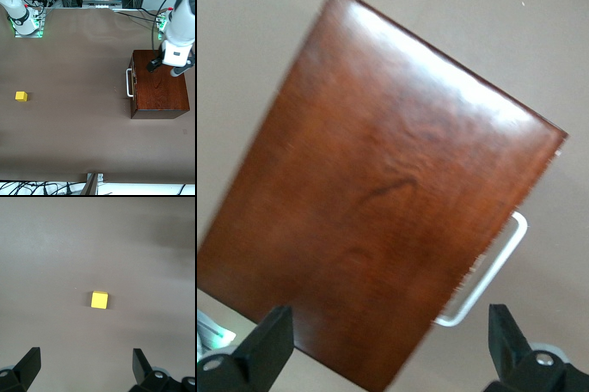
The depth of the handle seen at (489, 272) is 21.3 inches.
The side offset from the fingertips to the handle seen at (489, 272) works out to 5.4 inches right.
